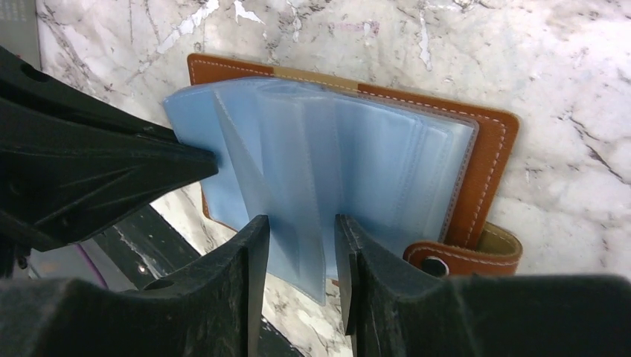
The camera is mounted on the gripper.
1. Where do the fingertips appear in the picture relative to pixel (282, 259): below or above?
above
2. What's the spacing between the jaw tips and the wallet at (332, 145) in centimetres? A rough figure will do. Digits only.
4
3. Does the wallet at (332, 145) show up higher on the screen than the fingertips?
yes
